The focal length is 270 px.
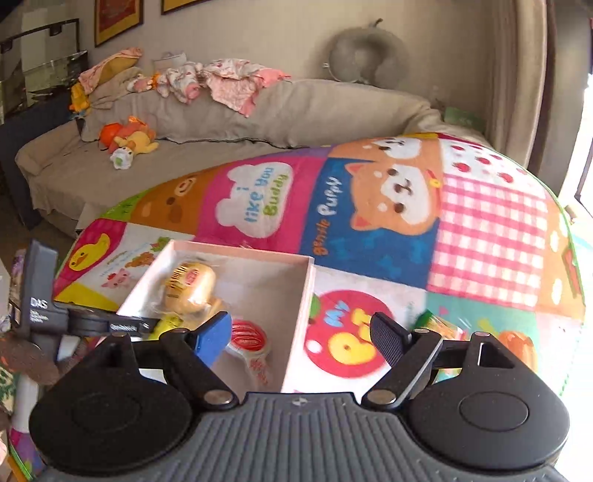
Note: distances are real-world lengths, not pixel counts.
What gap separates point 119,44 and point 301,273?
7.237ft

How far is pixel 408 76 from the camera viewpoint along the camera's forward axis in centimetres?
90.4

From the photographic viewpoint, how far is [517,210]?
330mm

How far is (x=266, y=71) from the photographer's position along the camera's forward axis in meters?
0.946

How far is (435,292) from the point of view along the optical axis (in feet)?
1.184

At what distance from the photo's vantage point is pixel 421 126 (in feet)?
2.406

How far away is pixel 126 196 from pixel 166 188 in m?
0.427

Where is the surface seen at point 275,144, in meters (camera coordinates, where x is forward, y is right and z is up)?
(1.079, -0.104, 0.433)

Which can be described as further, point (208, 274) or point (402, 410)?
point (208, 274)

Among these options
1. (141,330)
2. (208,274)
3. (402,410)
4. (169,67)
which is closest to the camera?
(402,410)

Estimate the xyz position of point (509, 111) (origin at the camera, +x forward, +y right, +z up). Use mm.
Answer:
(541, 590, 391)

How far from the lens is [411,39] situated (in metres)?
0.809

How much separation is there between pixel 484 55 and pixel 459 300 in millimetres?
1062

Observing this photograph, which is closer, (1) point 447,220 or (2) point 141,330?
(2) point 141,330

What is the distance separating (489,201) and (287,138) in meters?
0.859

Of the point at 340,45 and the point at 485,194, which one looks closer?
the point at 485,194

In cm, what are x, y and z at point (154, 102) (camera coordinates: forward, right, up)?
(118.6, -78.8, 79.6)

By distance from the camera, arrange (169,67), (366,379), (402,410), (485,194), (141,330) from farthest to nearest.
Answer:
(169,67) → (485,194) → (366,379) → (141,330) → (402,410)

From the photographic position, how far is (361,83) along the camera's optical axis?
938 millimetres

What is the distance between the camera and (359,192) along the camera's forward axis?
0.406 meters

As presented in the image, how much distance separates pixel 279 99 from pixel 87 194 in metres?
0.864

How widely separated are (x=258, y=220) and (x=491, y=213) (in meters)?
0.369

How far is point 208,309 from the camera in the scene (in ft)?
1.009
